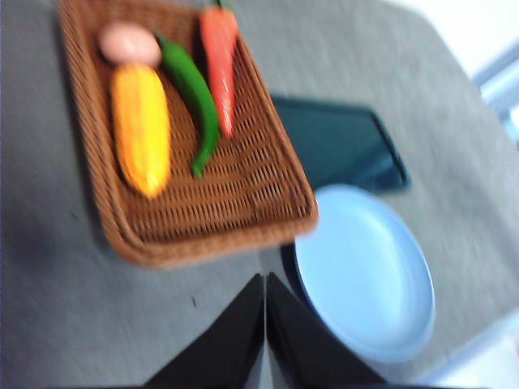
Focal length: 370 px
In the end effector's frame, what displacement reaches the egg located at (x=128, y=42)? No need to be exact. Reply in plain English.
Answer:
The move is 0.14 m left, 0.08 m up and 0.29 m forward.
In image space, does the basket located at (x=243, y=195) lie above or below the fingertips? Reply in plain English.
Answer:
The basket located at (x=243, y=195) appears above the fingertips in the image.
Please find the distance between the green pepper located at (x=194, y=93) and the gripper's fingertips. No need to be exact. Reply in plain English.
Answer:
I'd put it at 0.31 m.
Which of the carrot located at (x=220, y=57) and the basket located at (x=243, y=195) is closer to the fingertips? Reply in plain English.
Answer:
The closer one is the basket.
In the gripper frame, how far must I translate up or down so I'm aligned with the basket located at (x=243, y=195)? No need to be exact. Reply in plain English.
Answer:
The up/down move of the end effector in its own frame that lines it up with the basket located at (x=243, y=195) is 0.07 m down.
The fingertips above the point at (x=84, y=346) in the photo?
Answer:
Yes.
